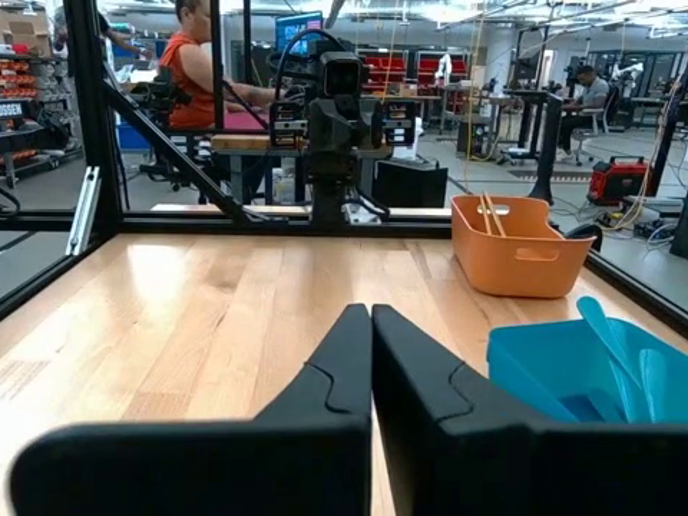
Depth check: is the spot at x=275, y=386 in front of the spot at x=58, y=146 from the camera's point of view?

Yes

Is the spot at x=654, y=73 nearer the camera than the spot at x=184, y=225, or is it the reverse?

The spot at x=184, y=225

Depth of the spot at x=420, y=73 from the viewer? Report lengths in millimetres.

5246 millimeters

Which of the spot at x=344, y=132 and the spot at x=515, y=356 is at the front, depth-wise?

The spot at x=515, y=356

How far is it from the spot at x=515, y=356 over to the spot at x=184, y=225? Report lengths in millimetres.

567 millimeters

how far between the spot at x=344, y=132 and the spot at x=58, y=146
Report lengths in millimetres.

726 millimeters

